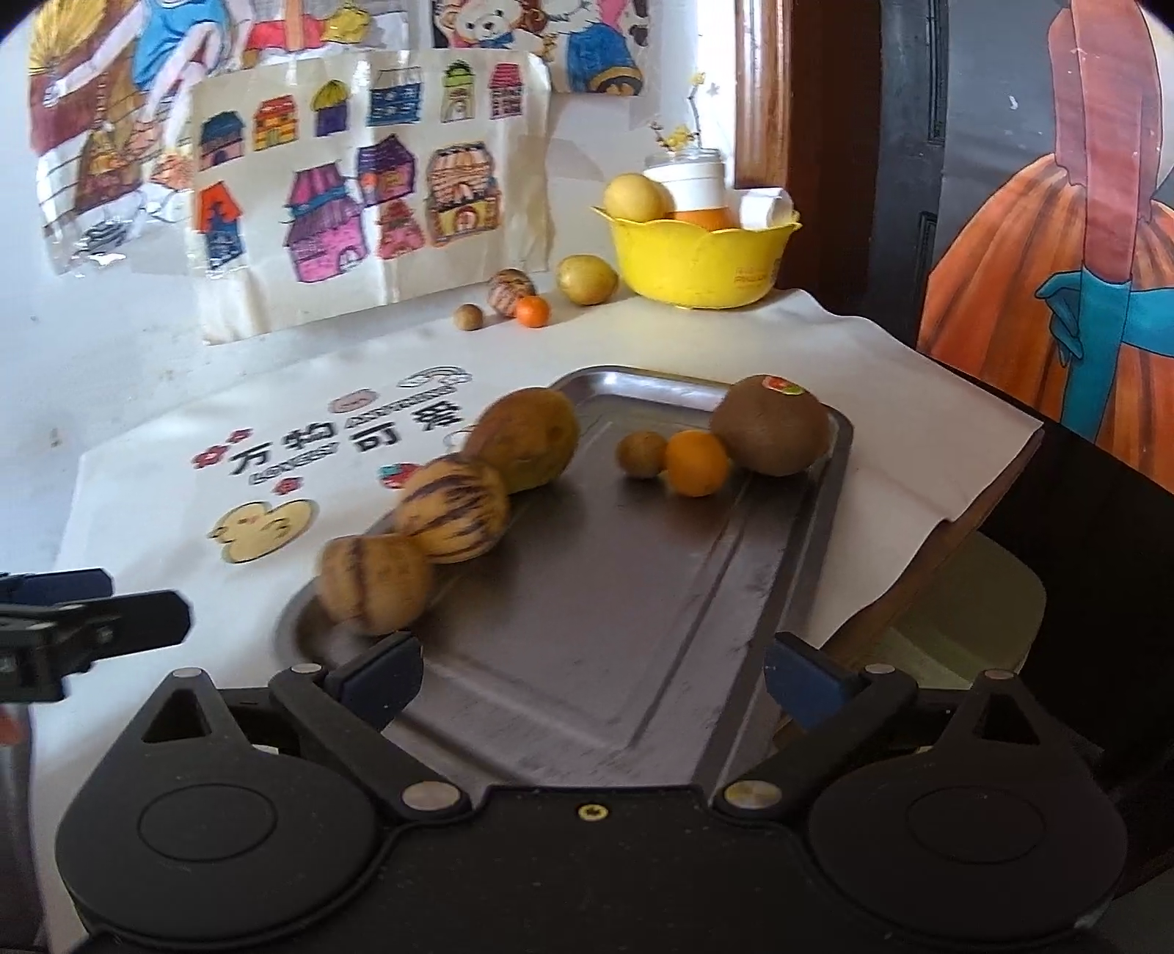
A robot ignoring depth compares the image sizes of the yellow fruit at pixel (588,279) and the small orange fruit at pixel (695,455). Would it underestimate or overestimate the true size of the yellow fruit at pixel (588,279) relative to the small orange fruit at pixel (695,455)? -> underestimate
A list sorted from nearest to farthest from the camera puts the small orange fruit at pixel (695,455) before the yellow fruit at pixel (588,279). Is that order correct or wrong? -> correct
